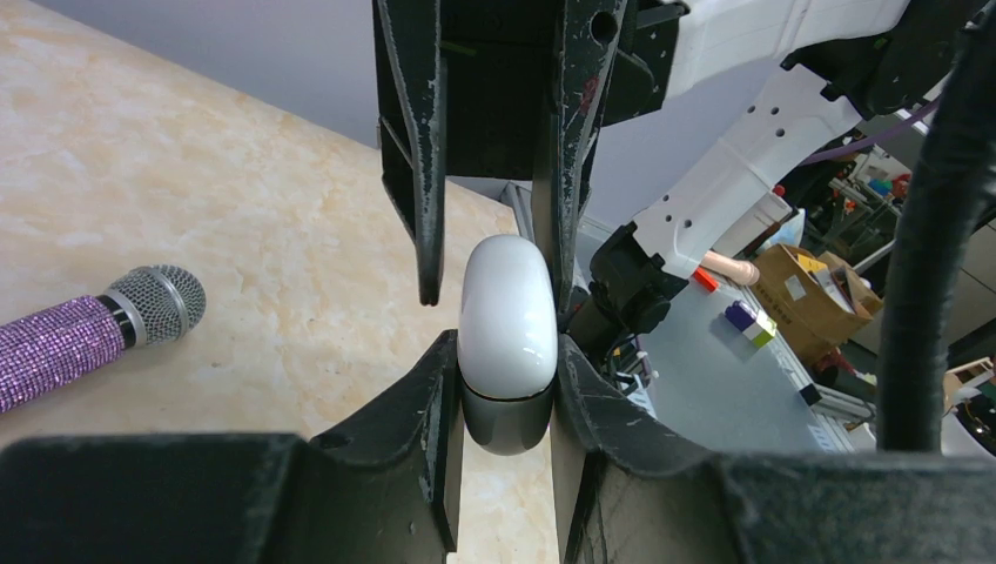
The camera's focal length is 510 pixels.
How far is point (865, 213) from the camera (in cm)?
419.8
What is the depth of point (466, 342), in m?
0.109
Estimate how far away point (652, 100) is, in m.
0.291
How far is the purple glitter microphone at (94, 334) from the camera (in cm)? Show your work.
Real span ≈ 4.0 cm
Edges: (79, 297), (107, 363)
Span in pixels = √((107 - 79)² + (363 - 297)²) = 72 px
Distance = focal length × real span / span in pixels = 510 × 4.0 / 72 = 28.3 cm
